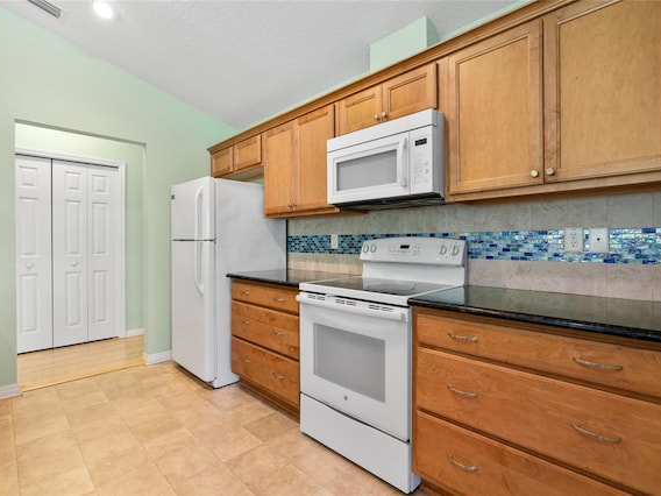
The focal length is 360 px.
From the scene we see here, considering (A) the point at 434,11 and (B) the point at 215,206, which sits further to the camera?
(B) the point at 215,206

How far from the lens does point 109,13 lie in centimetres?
272

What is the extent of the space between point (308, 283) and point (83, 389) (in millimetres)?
2187

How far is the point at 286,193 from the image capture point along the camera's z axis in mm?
2807

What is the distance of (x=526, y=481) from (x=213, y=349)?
2.29 meters

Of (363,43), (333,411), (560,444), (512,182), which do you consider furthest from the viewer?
(363,43)

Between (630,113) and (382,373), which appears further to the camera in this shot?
(382,373)

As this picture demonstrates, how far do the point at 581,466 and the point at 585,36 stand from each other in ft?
5.09

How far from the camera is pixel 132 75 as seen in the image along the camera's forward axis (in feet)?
11.3

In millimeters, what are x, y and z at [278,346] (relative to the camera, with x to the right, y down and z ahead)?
(-342, 656, 2423)

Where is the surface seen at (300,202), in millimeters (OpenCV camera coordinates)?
(-216, -342, 2691)

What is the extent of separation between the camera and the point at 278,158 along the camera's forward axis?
113 inches

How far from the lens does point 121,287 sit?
4504 millimetres

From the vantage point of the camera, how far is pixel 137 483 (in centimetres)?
176

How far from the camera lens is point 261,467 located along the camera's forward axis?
1.86m

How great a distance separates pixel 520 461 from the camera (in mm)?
1257

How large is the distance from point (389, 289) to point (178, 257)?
2.13 metres

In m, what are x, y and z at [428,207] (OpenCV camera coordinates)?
(0.62, -0.25, 2.24)

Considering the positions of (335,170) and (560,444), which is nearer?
(560,444)

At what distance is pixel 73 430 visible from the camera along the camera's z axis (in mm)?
2285

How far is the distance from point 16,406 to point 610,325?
356 centimetres

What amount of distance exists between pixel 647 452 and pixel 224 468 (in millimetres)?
1767

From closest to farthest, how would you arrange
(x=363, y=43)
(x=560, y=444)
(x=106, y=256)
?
(x=560, y=444) < (x=363, y=43) < (x=106, y=256)
